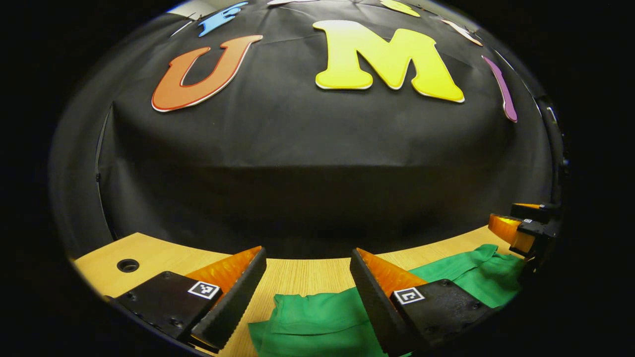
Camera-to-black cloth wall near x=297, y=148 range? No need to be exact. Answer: 10 inches
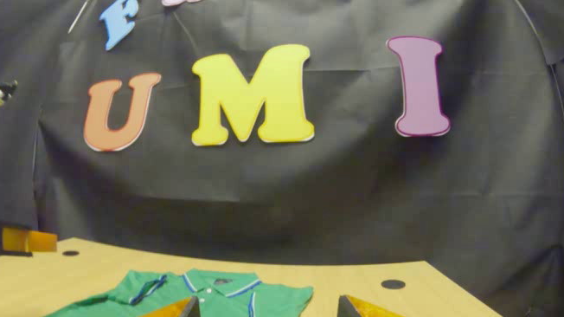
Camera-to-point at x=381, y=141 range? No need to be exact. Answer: 26 inches
